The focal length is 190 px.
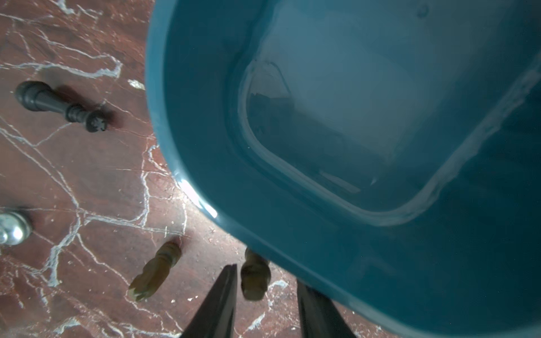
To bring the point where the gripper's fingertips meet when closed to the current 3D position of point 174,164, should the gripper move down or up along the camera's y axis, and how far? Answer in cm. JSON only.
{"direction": "up", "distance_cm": 5.1}

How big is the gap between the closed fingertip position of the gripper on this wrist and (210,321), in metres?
0.04

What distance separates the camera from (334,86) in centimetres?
11.1

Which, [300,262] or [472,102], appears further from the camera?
[472,102]

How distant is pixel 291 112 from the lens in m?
0.12

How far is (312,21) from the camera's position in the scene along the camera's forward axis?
0.10 m

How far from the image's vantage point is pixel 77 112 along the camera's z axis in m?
0.12

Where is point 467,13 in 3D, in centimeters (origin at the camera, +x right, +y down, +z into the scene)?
(10.5, -7.4, 9.8)

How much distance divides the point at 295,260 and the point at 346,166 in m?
0.07

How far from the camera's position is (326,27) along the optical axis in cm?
10.4

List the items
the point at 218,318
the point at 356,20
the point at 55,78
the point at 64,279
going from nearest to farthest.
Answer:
the point at 218,318, the point at 356,20, the point at 55,78, the point at 64,279

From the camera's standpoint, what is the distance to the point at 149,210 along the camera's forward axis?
14.3 cm

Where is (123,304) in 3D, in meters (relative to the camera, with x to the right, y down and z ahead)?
(-0.123, 0.112, 0.165)

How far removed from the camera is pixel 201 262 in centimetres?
15.0

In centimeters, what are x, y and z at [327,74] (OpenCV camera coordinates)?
(3.6, -4.9, 11.0)

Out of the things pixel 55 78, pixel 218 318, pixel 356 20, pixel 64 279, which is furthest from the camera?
pixel 64 279

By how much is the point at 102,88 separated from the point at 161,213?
3.46 inches

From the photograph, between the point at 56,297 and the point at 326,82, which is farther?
the point at 56,297

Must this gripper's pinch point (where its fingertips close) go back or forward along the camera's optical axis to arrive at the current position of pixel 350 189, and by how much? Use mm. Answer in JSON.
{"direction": "forward", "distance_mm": 27}

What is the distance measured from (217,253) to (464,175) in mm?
165

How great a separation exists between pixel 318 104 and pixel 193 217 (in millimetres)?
114

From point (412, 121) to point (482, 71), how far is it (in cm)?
4.0

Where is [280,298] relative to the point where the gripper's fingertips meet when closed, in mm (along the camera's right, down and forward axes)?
(12, 49, 57)

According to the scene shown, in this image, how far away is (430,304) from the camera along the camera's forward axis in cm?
7.6

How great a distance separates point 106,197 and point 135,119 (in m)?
0.06

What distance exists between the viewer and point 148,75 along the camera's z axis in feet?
0.18

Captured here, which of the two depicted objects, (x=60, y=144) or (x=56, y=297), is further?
(x=56, y=297)
